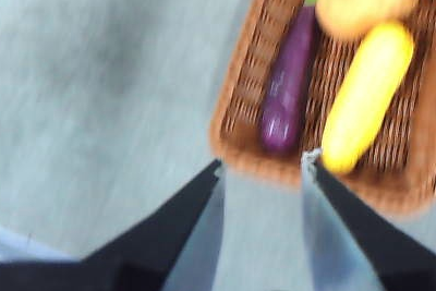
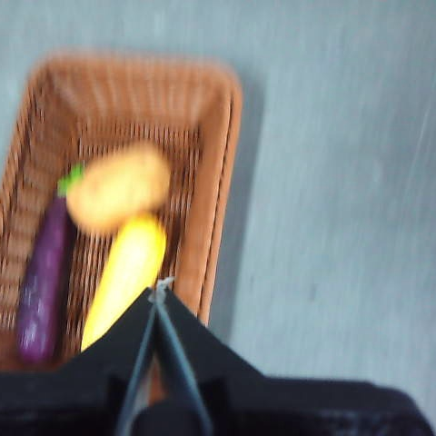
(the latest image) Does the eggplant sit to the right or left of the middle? left
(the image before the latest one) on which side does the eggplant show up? right
